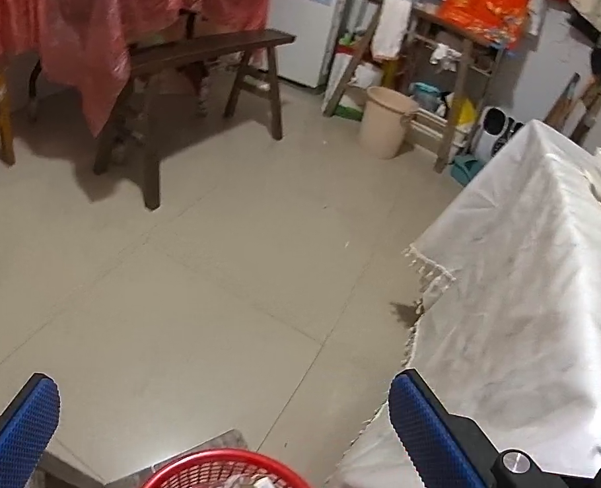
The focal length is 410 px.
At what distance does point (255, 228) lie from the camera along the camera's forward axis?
134.2 centimetres

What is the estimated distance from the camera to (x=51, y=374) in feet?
2.542

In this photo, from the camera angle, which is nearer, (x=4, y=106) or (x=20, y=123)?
(x=4, y=106)

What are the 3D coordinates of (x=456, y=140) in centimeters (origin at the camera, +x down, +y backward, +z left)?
(-56.4, -209.3, -87.5)

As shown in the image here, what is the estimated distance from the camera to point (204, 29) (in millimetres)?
1540

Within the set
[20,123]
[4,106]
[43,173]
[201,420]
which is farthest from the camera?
[20,123]

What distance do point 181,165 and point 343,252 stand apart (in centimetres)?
70.4

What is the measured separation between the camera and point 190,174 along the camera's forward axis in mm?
1480

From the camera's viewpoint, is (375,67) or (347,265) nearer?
(347,265)

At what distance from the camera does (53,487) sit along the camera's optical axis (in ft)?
0.990

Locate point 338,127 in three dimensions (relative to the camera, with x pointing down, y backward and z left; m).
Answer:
(-0.623, -2.124, -0.217)

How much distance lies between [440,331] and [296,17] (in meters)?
2.121

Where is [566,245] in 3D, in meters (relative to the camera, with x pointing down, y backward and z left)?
(-0.001, -0.351, -0.274)

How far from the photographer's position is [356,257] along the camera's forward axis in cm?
136.3

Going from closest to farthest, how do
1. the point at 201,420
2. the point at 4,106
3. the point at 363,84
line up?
the point at 201,420 < the point at 4,106 < the point at 363,84

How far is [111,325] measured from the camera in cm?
92.3

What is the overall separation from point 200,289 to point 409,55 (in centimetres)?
175.1

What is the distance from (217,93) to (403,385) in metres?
2.132

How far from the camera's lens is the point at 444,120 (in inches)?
81.21

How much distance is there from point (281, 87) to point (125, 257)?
167.2cm

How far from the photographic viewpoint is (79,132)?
1.535m

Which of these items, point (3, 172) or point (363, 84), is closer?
point (3, 172)

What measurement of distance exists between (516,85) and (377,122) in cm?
107.5
